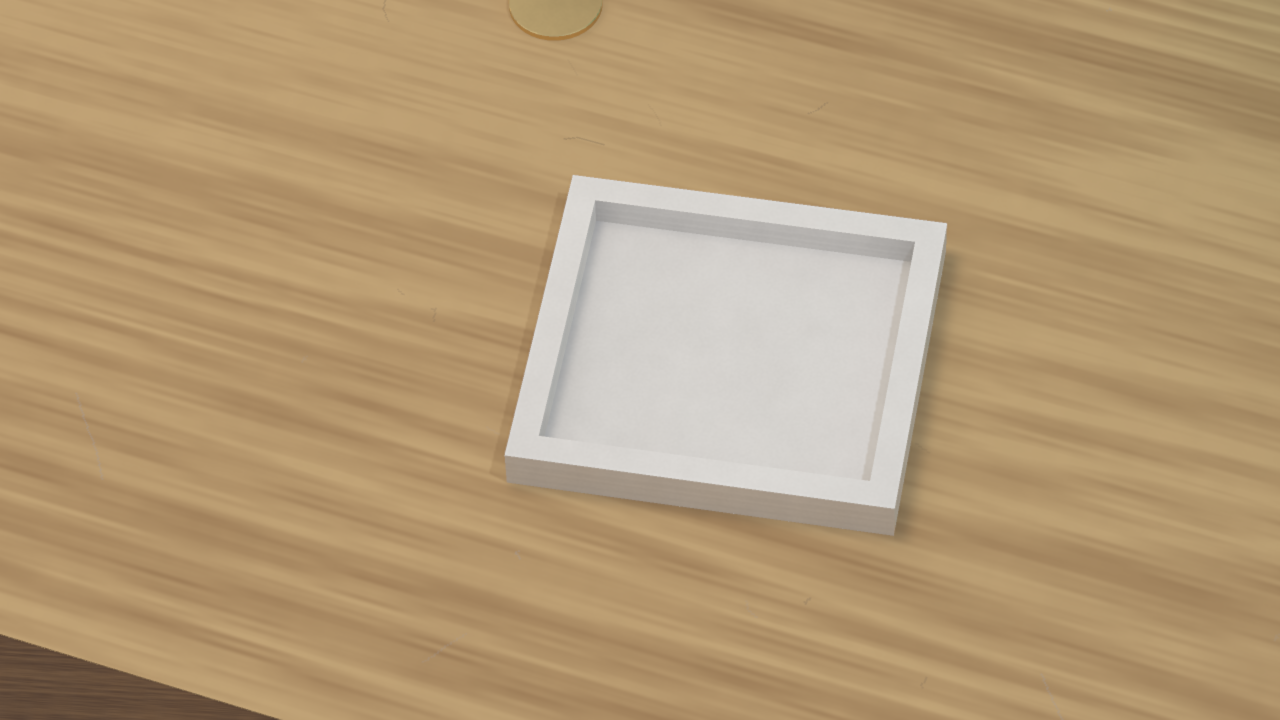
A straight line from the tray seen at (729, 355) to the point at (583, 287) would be 4.1 centimeters long.
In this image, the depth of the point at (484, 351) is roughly 114.7 centimeters.
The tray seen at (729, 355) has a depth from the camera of 114.0 centimeters.
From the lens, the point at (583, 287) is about 115.3 centimeters away.
